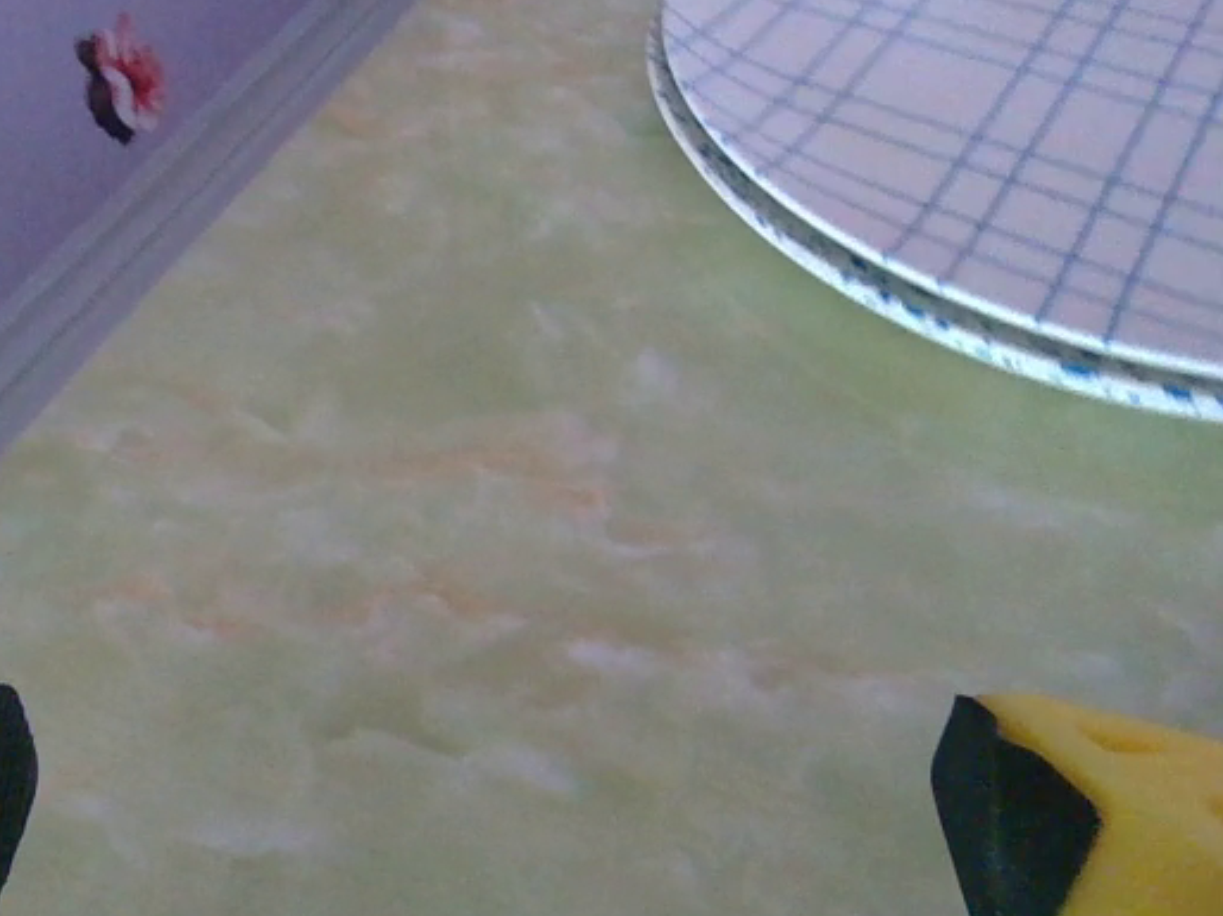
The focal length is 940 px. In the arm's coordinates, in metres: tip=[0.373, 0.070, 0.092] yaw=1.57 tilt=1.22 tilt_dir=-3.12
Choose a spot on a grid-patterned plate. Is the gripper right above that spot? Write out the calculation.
Grid-patterned plate: at (957, 46)
Spot straight below the gripper: (511, 875)
Error right in the picture ~ 0.129 m
Error up in the picture ~ 0.209 m
Picture right, in the arm's axes = (cos(yaw), sin(yaw)) = (cos(1.57), sin(1.57)) = (0.001, 1.000)
Picture up, in the arm's axes = (-sin(yaw), cos(yaw)) = (-1.000, 0.001)
Move = error right * picture right + error up * picture up = 0.129 * (0.001, 1.000) + 0.209 * (-1.000, 0.001) = (-0.209, 0.129) m
New position = tip + move = (0.373, 0.070) + (-0.209, 0.129) = (0.164, 0.199) m
Length of the move = sqrt((-0.209)**2 + 0.129**2) = 0.246 m
Lined up (within 0.02 m)? 0.246 >= 0.02, so no
